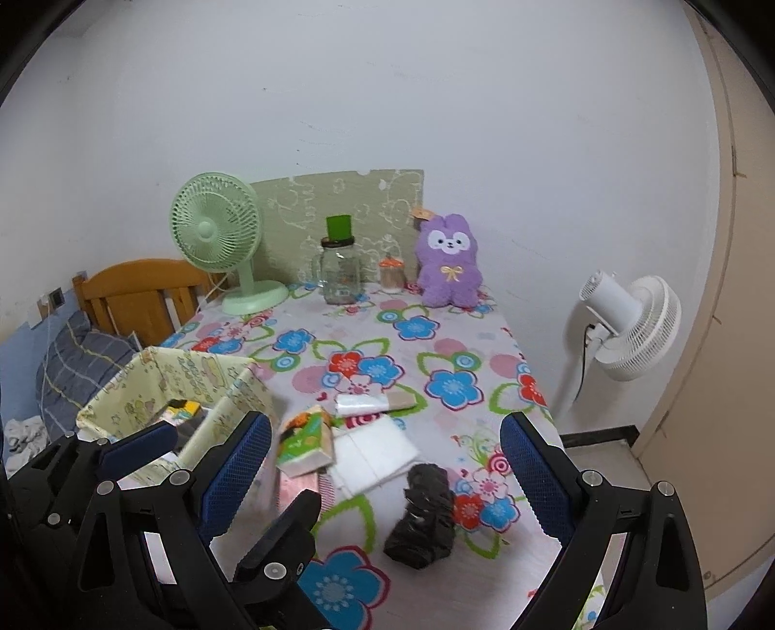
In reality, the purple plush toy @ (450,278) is 12 cm wide.
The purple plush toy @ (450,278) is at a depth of 59 cm.
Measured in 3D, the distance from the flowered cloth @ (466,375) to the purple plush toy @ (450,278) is 24 cm.
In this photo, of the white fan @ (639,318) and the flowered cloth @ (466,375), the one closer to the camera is the flowered cloth.
